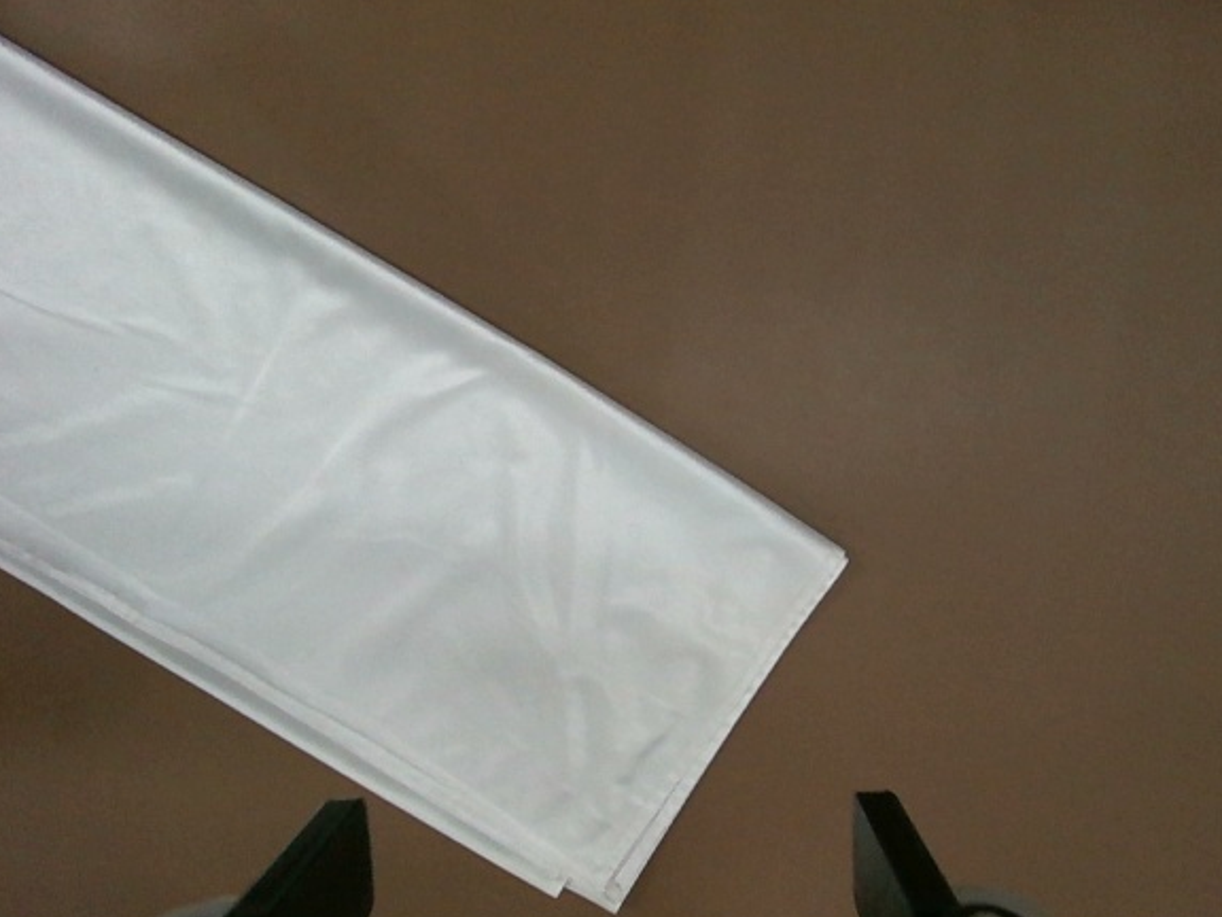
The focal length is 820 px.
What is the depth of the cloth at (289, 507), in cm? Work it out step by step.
True size ≈ 35.6 cm
Edge pixels: (186, 680), (422, 287)
Size in pixels = sqrt((422 - 186)^2 + (680 - 287)^2) = 458 px
Distance = focal length * true size / size in pixels = 820 * 35.6 / 458 = 63.7 cm
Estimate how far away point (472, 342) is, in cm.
61.4
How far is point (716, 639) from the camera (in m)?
0.627
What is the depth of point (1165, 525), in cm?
61.5
